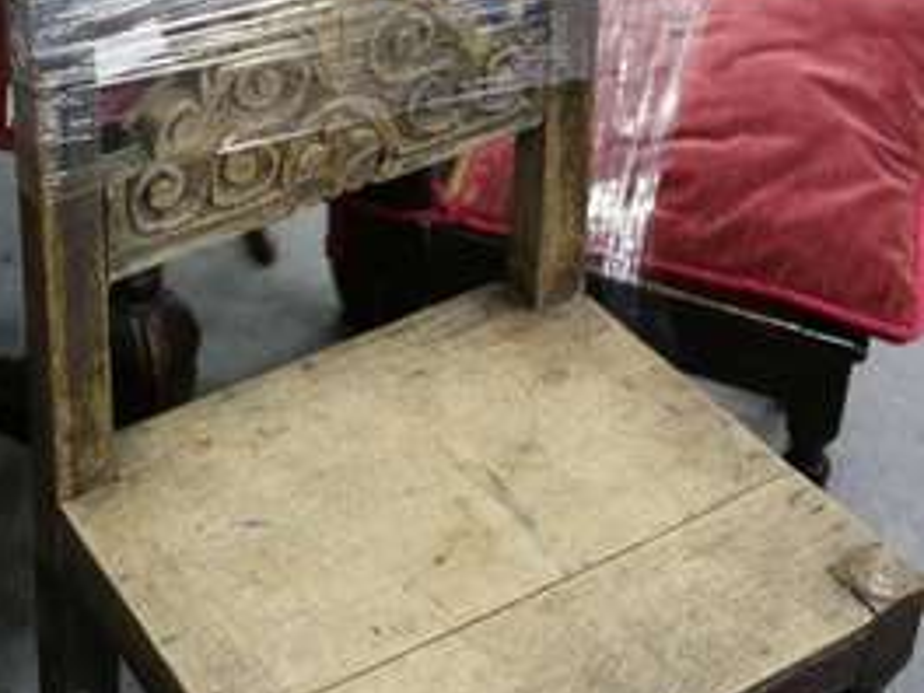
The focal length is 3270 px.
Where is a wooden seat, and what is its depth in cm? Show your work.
Pixel: (467, 565)
Endpoints: (103, 572), (887, 565)
Apparent size = sqrt((887 - 103)^2 + (572 - 565)^2) = 784 px
True size ≈ 50.0 cm
Distance from the camera = focal length * true size / apparent size = 3270 * 50.0 / 784 = 208.5 cm
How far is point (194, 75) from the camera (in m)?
2.01
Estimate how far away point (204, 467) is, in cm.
213.9
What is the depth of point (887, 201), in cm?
245.4
